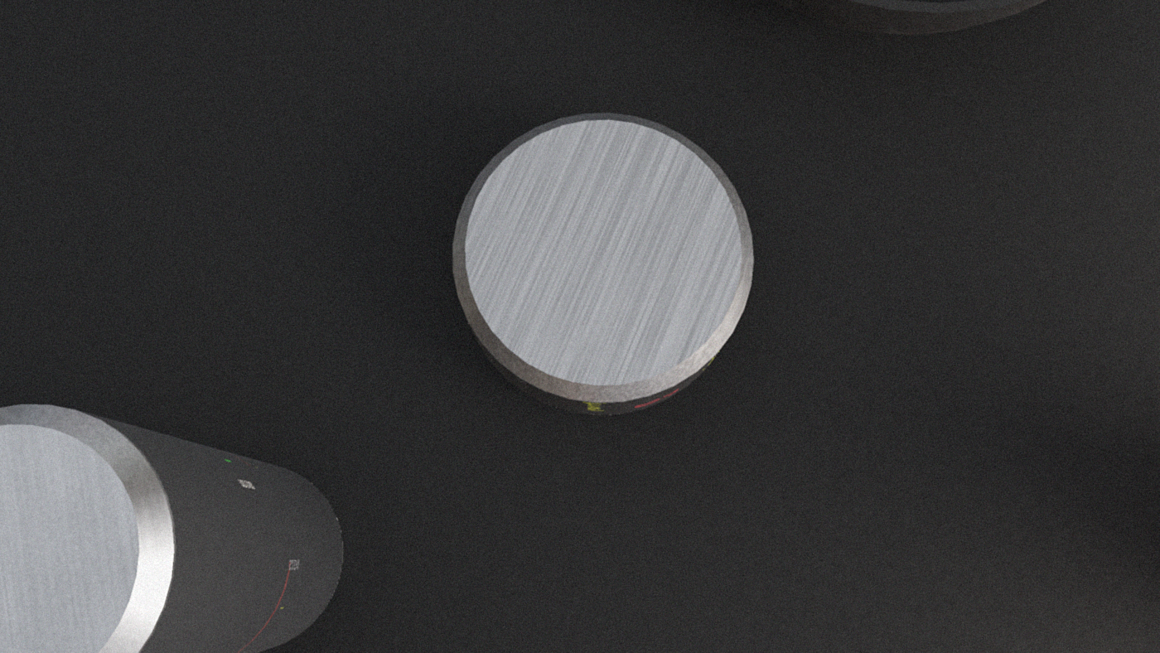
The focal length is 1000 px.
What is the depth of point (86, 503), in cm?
16.6
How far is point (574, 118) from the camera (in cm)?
29.0
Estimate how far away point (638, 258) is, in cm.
27.9
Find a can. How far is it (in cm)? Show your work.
Pixel: (602, 262)
Opposite edges: (509, 381), (691, 141)
Apparent size = sqrt((691 - 509)**2 + (381 - 141)**2) = 301 px
True size ~ 8.5 cm
Distance = focal length * true size / apparent size = 1000 * 8.5 / 301 = 28.2 cm
